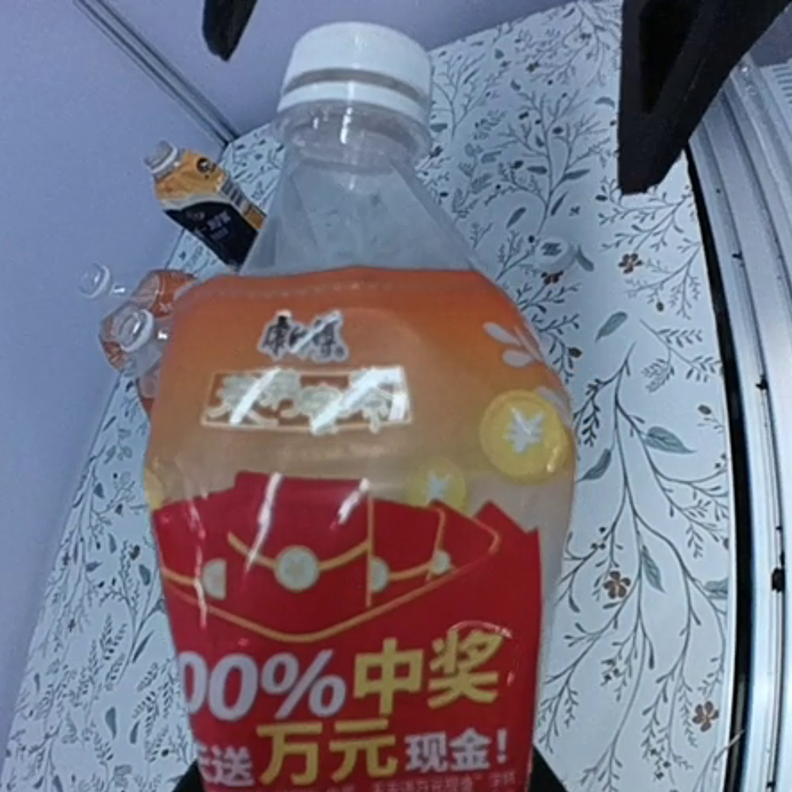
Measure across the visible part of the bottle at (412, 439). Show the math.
Physical span: about 4.8 cm
Opposite edges: (151, 438), (573, 441)
Apparent span = sqrt((573 - 151)^2 + (441 - 438)^2) = 422 px
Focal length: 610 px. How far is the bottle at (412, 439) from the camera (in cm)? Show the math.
Depth = focal length * physical span / apparent span = 610 * 4.8 / 422 = 6.9 cm
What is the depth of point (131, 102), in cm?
84.4
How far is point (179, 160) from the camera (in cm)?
48.2
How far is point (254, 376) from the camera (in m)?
0.067
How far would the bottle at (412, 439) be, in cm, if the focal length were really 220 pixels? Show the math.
Depth = focal length * physical span / apparent span = 220 * 4.8 / 422 = 2.5 cm
